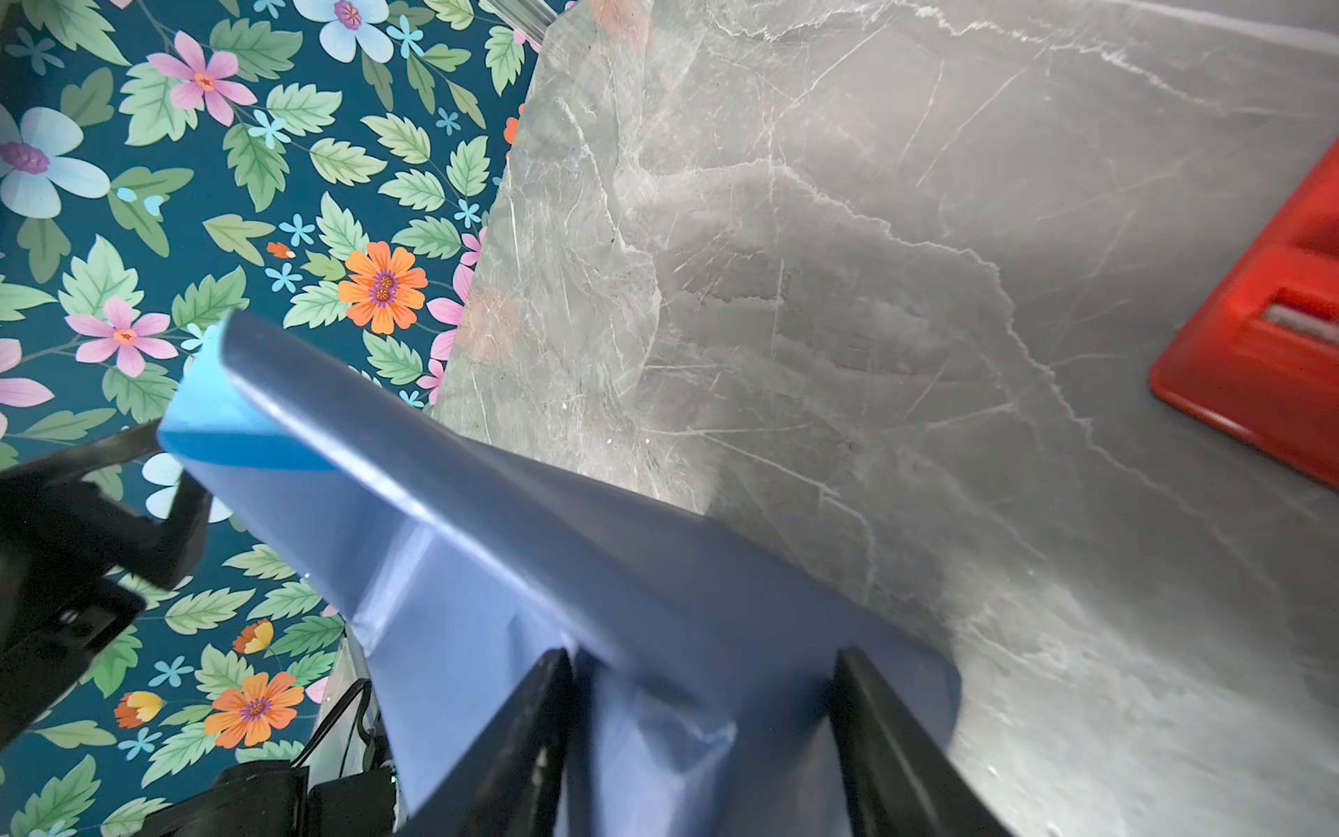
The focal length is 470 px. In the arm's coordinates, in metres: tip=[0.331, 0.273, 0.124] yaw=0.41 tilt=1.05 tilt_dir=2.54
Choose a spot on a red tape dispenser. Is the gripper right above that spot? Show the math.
Red tape dispenser: pixel (1248, 367)
Where the gripper would land: (696, 670)
Offset right in the image: about 0.097 m
Offset up in the image: about 0.054 m
Image right, in the arm's axes = (cos(yaw), sin(yaw)) = (cos(0.41), sin(0.41)) = (0.917, 0.399)
Image up, in the arm's axes = (-sin(yaw), cos(yaw)) = (-0.399, 0.917)
Move = offset right * image right + offset up * image up = 0.097 * (0.917, 0.399) + 0.054 * (-0.399, 0.917) = (0.067, 0.088) m
Target = tip + move = (0.331, 0.273) + (0.067, 0.088) = (0.398, 0.361) m
Length of the move = sqrt(0.067^2 + 0.088^2) = 0.111 m
Lined up (within 0.02 m)? 0.111 >= 0.02, so no
